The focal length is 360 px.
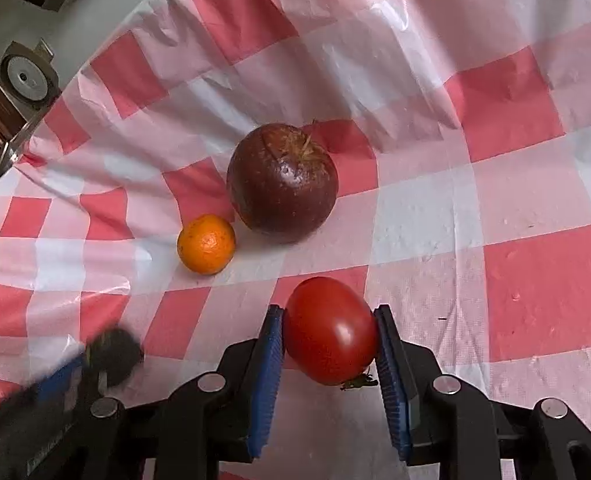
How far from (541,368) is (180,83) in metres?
0.239

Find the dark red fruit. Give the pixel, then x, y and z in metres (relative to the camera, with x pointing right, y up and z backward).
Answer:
(282, 185), at (-0.007, 0.028, -0.180)

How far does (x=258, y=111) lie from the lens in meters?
0.208

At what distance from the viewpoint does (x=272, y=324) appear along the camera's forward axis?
10.4 centimetres

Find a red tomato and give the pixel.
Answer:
[330, 328]

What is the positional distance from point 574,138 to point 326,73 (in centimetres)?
13.4

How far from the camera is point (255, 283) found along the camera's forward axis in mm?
210

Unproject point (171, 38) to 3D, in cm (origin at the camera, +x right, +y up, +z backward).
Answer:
(-7.6, 11.8, -17.8)

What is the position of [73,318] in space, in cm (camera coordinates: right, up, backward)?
(-21.1, -7.5, -28.5)

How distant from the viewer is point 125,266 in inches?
11.96

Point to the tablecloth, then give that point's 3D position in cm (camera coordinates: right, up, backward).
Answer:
[587, 104], at (14.7, 6.9, -12.7)

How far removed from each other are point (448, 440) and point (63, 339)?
34.2 centimetres

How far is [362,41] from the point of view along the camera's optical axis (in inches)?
5.85

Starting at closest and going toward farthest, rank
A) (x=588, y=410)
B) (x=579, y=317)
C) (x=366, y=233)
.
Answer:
(x=588, y=410) → (x=579, y=317) → (x=366, y=233)

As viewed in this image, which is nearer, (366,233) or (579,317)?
(579,317)

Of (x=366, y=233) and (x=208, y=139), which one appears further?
(x=208, y=139)

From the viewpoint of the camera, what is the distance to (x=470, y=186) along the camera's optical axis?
165 mm

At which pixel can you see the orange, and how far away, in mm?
[206,243], 224 mm

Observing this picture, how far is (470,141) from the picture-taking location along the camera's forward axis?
17.5 cm

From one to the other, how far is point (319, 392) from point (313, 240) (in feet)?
0.305

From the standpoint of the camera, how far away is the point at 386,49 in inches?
5.88
